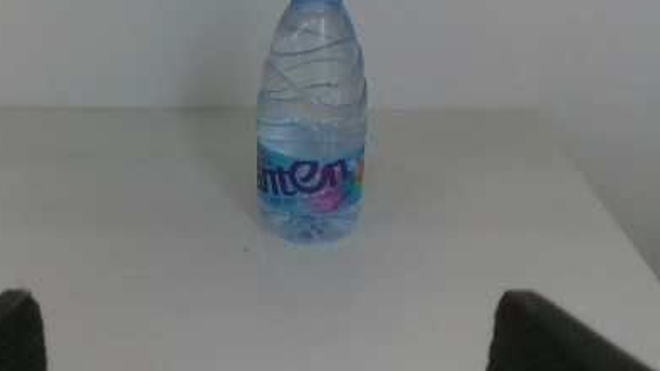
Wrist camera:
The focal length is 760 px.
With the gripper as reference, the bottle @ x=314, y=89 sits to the right.
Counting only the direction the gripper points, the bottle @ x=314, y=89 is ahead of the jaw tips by 31cm.
